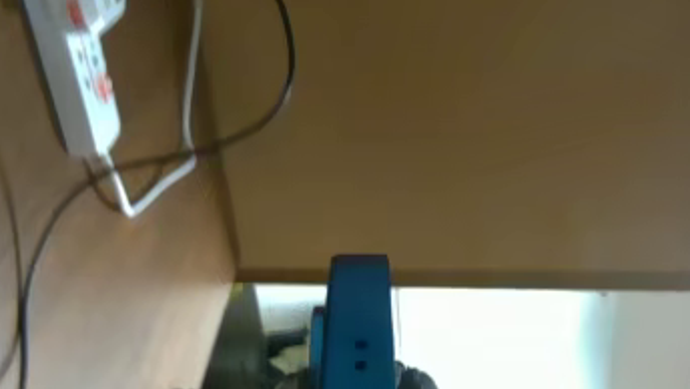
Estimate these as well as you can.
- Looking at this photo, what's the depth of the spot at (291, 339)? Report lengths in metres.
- Roughly 3.150 m.
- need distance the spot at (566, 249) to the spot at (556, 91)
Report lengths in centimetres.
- Roughly 26.9 cm in a straight line.
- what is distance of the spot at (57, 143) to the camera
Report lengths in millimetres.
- I'd say 515 mm.
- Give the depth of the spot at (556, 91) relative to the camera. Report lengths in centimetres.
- 88.4 cm or so.
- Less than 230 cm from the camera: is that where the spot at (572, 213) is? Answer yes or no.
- yes
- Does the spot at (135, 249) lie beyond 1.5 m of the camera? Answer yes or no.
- no
